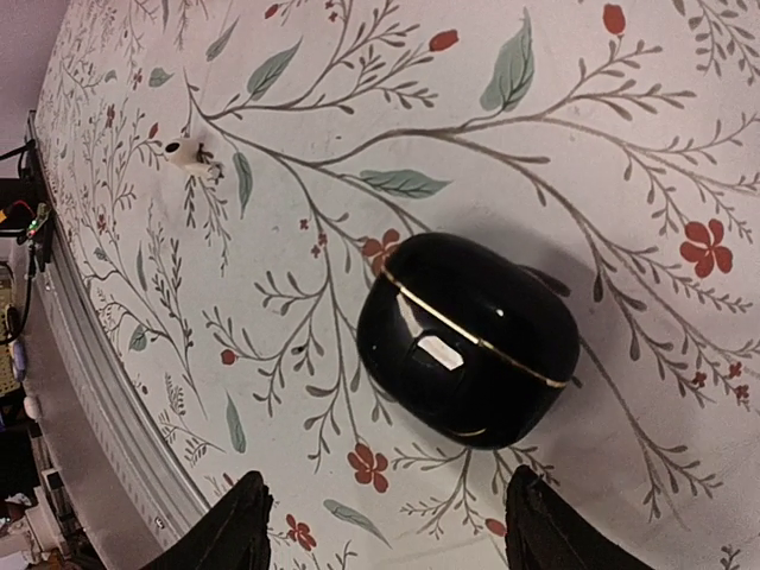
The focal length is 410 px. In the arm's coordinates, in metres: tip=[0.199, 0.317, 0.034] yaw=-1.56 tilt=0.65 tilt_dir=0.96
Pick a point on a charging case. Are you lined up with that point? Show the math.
Charging case: pixel (466, 337)
Spot straight below the gripper: (433, 445)
Error right in the picture ≈ 0.018 m
Error up in the picture ≈ 0.042 m
Picture right, in the arm's axes = (cos(yaw), sin(yaw)) = (cos(-1.56), sin(-1.56)) = (0.011, -1.000)
Picture up, in the arm's axes = (-sin(yaw), cos(yaw)) = (1.000, 0.011)
Move = error right × picture right + error up × picture up = 0.018 × (0.011, -1.000) + 0.042 × (1.000, 0.011) = (0.042, -0.018) m
Target = tip + move = (0.199, 0.317) + (0.042, -0.018) = (0.241, 0.299) m
Length of the move = √(0.042² + (-0.018)²) = 0.046 m
Lined up (within 0.02 m)? 0.046 ≥ 0.02, so no
